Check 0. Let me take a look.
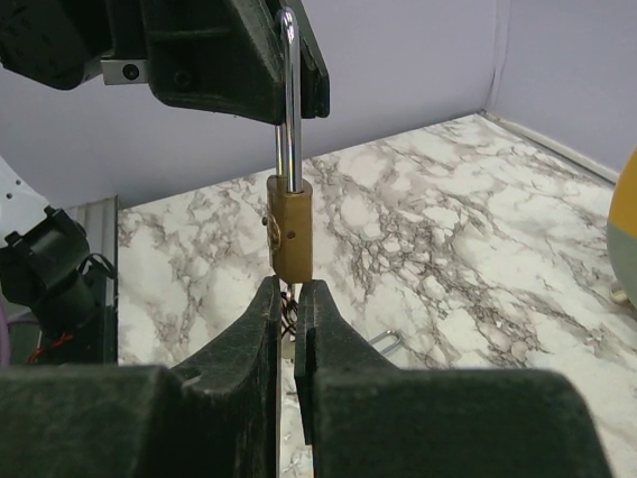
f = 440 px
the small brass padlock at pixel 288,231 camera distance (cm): 13.0
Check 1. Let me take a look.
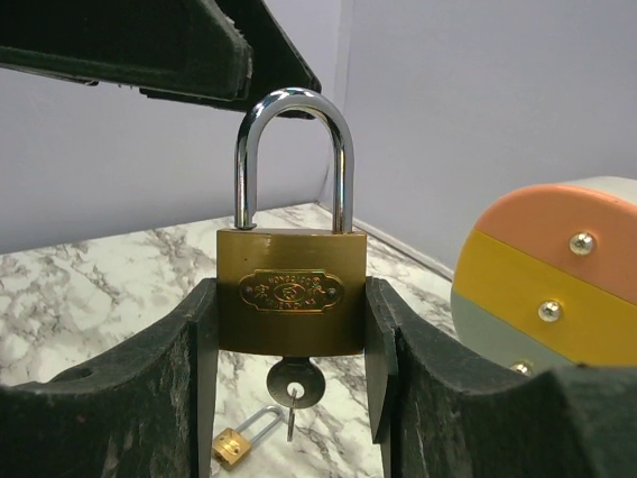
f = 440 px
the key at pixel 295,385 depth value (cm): 15.0
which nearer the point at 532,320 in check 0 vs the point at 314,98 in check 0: point at 314,98 in check 0
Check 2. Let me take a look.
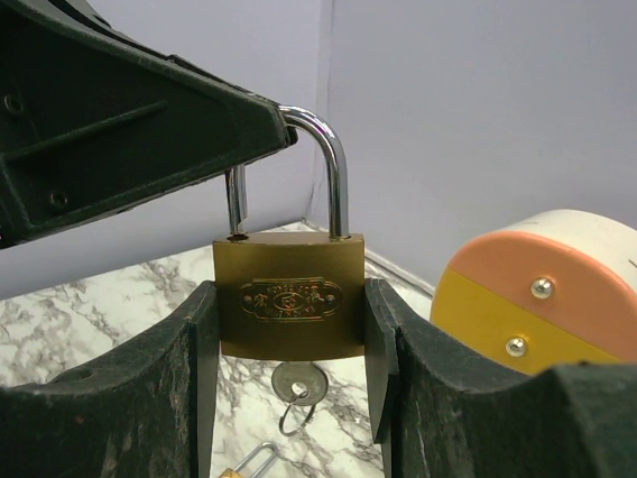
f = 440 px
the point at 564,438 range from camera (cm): 3.7
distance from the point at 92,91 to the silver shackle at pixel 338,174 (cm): 7.6
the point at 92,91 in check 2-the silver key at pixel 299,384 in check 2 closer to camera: point at 92,91 in check 2
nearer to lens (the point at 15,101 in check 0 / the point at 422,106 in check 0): point at 15,101 in check 0
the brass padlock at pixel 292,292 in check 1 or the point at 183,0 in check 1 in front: point at 183,0 in check 1
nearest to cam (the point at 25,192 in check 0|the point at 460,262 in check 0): point at 25,192 in check 0
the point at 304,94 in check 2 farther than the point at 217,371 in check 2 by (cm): 77.9
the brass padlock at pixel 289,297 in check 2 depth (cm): 13.5
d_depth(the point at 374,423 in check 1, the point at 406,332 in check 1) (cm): 2.1
